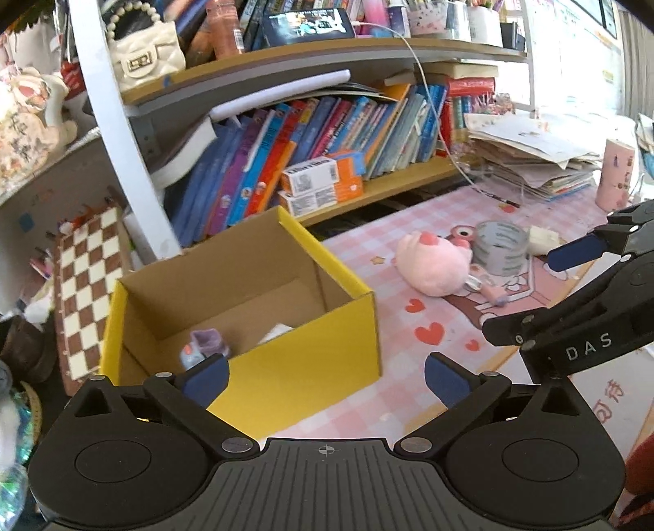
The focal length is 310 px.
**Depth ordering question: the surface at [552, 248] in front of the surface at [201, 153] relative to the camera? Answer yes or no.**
yes

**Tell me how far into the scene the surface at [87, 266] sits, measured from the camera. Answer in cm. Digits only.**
35.6

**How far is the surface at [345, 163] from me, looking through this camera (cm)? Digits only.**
50.2

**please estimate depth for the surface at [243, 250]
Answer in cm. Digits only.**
38.4

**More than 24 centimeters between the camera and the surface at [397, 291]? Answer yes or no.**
yes

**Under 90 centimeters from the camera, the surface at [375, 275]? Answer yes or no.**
yes

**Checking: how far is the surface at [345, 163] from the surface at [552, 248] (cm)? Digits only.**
36.9

